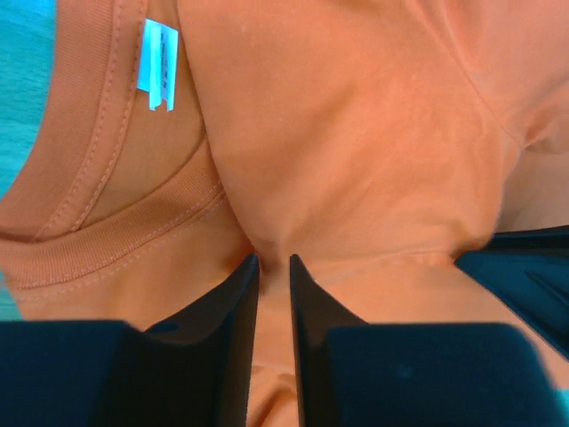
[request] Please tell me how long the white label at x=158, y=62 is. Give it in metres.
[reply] Around 0.031 m long.
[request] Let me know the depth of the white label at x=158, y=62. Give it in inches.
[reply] Approximately 5.2 in.
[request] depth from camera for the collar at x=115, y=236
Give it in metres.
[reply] Its depth is about 0.153 m.
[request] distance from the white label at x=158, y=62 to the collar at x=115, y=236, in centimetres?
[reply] About 7.6 cm.
